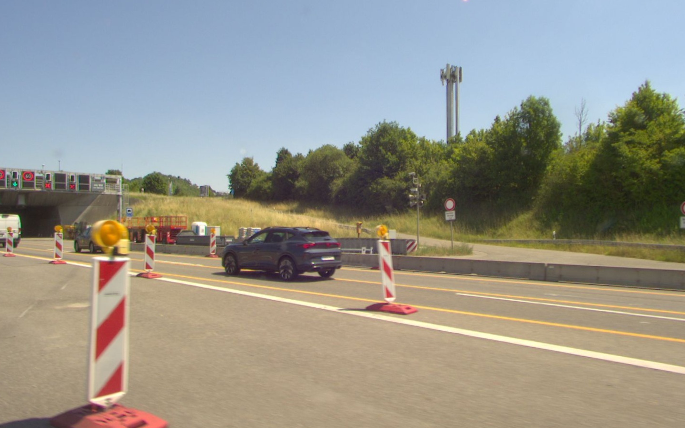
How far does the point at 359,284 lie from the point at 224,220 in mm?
44580

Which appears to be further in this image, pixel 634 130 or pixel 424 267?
pixel 634 130

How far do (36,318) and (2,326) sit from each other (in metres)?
0.61

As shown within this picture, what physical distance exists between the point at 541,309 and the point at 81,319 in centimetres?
815

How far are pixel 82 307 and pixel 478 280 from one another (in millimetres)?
10685

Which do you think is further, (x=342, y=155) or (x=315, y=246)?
(x=342, y=155)

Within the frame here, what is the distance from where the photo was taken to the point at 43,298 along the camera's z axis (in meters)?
9.93

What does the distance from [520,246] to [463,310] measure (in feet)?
95.1

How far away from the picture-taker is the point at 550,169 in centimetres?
4153

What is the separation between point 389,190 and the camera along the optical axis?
55.2m

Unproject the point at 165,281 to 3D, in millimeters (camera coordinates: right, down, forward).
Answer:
(-4882, 1788, 13036)

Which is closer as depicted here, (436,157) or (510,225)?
(510,225)

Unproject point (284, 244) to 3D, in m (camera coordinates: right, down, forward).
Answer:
(-1.70, 0.85, 13.67)

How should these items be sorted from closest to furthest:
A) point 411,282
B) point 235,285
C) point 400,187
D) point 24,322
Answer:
point 24,322
point 235,285
point 411,282
point 400,187

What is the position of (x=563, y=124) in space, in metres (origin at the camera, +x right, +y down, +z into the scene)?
(19.69, -7.63, 41.72)

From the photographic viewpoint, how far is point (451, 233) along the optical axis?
41.4 metres

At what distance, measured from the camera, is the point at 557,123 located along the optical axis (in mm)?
41771

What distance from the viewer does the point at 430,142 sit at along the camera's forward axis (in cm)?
6557

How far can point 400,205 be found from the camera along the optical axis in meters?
53.9

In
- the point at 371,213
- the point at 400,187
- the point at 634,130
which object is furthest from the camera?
the point at 371,213

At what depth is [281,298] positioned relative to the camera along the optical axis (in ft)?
32.5

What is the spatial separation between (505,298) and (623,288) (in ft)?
15.9

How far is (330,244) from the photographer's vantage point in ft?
42.4
